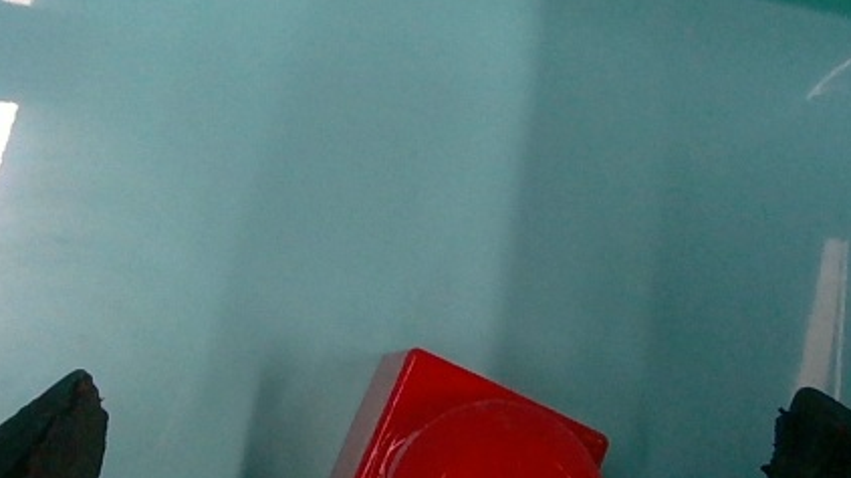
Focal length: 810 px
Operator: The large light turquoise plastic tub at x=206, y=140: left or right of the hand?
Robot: left
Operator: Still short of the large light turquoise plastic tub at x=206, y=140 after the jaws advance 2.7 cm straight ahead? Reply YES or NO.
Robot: YES
